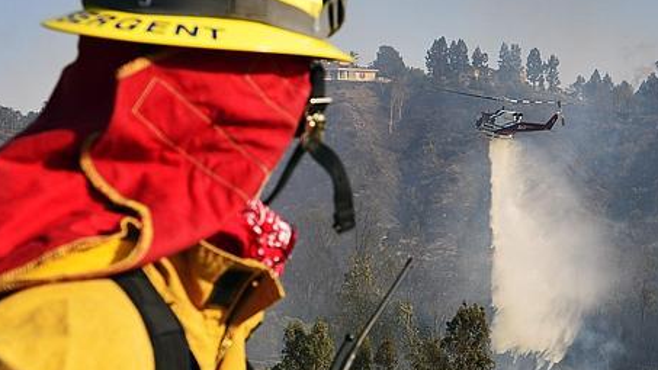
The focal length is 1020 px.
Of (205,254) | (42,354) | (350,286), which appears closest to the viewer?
(42,354)

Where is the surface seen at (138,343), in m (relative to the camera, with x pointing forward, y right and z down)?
(1.58, -0.29, 0.24)

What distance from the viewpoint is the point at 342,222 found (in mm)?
2129

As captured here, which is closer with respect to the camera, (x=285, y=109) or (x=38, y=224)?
(x=38, y=224)

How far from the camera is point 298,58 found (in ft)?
6.69

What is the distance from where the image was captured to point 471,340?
30.9 meters

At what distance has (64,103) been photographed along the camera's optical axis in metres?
1.88

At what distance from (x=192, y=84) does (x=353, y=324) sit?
52843mm

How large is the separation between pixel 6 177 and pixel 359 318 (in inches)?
2054

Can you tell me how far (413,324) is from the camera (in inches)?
2248

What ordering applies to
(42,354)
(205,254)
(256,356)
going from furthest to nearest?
(256,356), (205,254), (42,354)

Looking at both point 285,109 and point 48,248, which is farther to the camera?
point 285,109

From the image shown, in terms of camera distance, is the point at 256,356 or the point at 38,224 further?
the point at 256,356

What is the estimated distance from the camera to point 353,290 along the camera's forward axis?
55.3 m

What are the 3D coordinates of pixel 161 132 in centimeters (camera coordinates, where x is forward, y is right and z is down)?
(173, -28, -9)

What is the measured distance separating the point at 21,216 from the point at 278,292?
1.70ft

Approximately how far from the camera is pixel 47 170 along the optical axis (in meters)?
1.69

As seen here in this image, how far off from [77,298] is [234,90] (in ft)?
1.63

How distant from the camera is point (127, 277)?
1.66m

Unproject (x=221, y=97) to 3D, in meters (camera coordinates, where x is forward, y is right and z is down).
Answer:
(1.81, -0.19, -0.15)

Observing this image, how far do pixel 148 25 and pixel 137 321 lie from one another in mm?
553

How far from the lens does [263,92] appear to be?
1.90 meters

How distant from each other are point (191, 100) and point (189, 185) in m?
0.15
